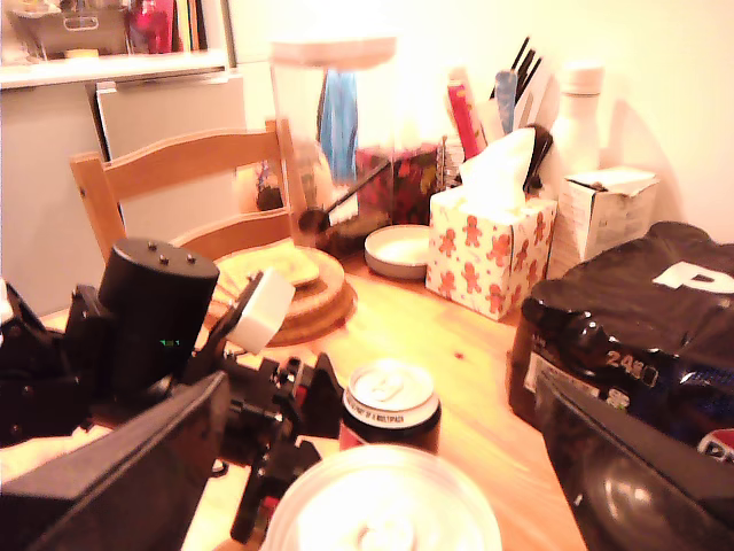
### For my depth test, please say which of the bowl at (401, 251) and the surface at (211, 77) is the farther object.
surface at (211, 77)

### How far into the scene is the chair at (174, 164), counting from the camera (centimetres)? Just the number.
69

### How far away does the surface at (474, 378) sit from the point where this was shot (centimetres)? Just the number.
51

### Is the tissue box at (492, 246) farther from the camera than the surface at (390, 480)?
yes

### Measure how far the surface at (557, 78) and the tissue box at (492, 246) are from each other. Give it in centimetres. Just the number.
24

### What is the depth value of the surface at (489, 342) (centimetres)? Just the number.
56

